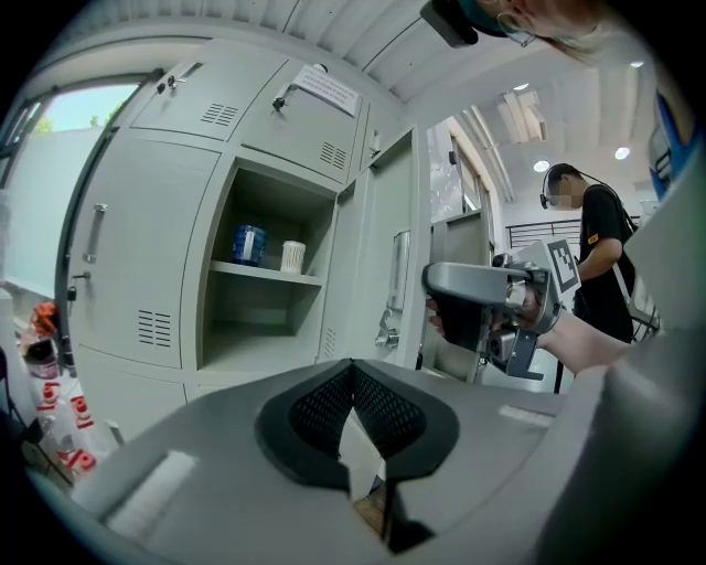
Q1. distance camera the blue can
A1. Around 12.2 in

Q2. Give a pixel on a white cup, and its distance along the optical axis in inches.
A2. x=292, y=255, 15.2 in

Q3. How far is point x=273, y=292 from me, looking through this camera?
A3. Around 25.6 in

